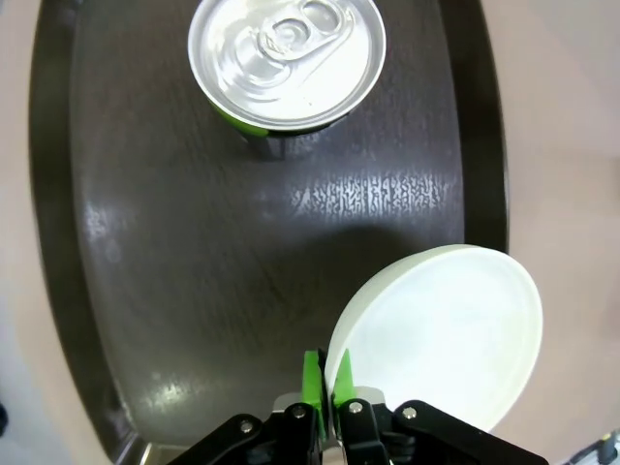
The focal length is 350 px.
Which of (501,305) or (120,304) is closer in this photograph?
(501,305)

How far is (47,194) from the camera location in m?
0.180

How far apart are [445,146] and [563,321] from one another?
182 mm

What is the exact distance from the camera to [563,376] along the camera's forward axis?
24.4cm

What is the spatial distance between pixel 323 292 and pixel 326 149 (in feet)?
0.279

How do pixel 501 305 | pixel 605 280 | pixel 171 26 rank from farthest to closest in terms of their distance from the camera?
1. pixel 605 280
2. pixel 171 26
3. pixel 501 305

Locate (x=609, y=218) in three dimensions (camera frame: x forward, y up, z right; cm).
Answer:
(22.2, 1.7, 25.8)

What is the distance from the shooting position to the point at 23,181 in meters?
0.190

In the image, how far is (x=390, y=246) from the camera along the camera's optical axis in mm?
210

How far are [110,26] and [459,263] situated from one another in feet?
0.836

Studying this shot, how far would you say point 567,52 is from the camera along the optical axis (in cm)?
19.8

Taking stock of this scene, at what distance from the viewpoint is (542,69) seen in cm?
20.0

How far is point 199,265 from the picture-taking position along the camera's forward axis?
8.11 inches

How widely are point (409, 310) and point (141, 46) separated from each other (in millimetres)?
221

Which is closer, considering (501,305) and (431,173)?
(501,305)

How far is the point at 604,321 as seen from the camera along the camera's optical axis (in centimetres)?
23.9

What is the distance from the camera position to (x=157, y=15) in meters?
0.180

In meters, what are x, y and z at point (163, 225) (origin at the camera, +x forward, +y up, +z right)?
(0.201, 0.008, -0.089)

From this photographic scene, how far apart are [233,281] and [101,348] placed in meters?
0.115

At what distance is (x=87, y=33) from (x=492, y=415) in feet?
1.150

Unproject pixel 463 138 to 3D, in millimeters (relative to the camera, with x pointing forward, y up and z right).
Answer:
(202, 63, 98)

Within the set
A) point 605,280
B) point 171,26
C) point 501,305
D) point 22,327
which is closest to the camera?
point 501,305
